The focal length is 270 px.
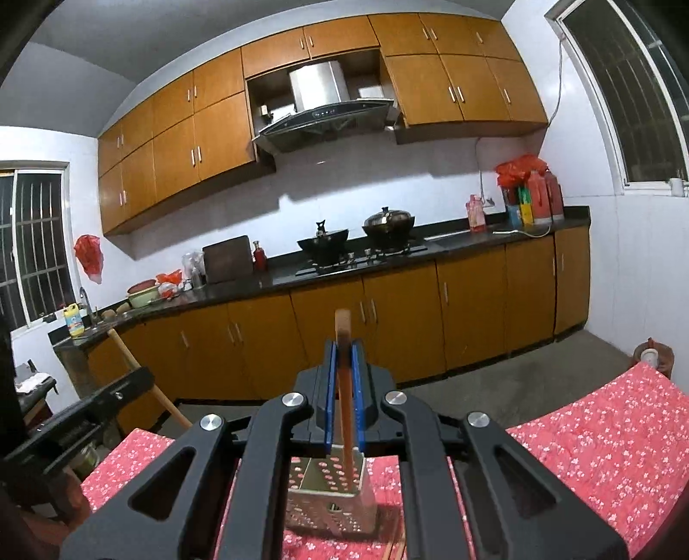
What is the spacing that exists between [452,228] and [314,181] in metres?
1.007

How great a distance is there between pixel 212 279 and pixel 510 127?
242.0 cm

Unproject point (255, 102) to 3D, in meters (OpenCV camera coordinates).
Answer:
(-0.593, -1.187, 1.423)

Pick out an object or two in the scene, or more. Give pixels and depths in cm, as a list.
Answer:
- holder (332, 504): 17.9 cm

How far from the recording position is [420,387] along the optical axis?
54.02 inches

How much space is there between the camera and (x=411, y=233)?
1.746 metres

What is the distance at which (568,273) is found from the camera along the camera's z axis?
1.186 meters

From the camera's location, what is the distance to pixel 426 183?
5.519ft

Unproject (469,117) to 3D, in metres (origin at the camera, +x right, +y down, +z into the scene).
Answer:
(0.748, -0.969, 1.245)

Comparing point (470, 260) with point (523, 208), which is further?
point (523, 208)

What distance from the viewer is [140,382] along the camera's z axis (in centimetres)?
13.6

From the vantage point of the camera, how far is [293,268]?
164.6 cm

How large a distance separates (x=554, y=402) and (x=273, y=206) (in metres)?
2.074

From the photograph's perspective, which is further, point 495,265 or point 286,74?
point 286,74

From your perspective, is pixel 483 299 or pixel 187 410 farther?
pixel 187 410

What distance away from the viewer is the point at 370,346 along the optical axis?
1350mm

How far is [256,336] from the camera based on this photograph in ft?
4.505

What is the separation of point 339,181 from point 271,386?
1384 millimetres
